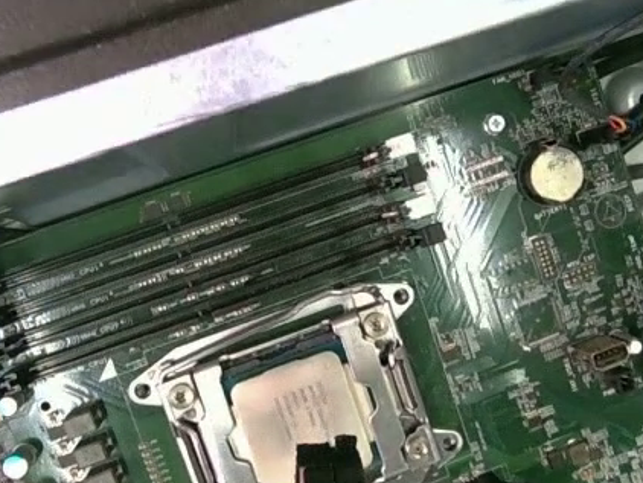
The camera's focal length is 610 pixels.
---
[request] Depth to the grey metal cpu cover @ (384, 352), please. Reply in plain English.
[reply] It's roughly 21.0 centimeters from the lens.
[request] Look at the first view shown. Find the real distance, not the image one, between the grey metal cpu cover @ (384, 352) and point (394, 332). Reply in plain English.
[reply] Close to 0.7 centimeters.
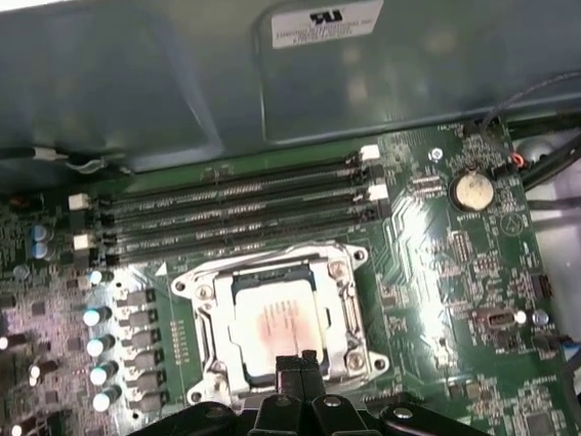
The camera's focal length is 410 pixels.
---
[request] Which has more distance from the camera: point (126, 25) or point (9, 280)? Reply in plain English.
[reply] My answer is point (9, 280).
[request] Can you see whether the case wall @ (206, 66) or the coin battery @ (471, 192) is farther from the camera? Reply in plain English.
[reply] The coin battery is more distant.
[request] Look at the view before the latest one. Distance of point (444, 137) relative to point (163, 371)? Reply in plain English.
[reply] About 12.5 centimeters apart.
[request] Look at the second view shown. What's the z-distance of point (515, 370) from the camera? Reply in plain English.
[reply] 21.3 centimeters, roughly.
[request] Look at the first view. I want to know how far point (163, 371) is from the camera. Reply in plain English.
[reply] The camera is 19.9 centimeters from point (163, 371).
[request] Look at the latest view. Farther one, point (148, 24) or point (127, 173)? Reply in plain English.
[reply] Point (127, 173) lies farther out.
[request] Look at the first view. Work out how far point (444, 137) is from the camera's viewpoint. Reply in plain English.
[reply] That's 21.5 centimeters.
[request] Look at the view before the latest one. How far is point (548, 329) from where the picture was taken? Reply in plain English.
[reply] Somewhere near 22.4 centimeters.
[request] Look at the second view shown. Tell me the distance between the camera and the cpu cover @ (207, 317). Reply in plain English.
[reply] Roughly 20.3 centimeters from the viewpoint.
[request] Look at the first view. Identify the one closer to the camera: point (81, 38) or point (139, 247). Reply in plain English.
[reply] That would be point (81, 38).
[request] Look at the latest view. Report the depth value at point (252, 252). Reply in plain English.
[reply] Roughly 21.2 centimeters.
